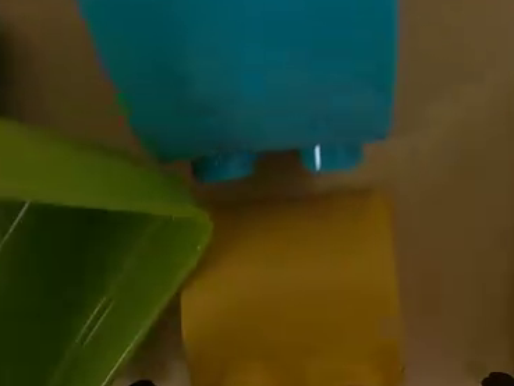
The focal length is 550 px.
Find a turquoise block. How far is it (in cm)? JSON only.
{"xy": [254, 22], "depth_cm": 6.0}
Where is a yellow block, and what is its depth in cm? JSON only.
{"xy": [298, 317], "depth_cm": 7.7}
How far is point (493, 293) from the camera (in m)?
0.101
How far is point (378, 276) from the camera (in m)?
0.079
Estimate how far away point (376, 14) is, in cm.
6.0
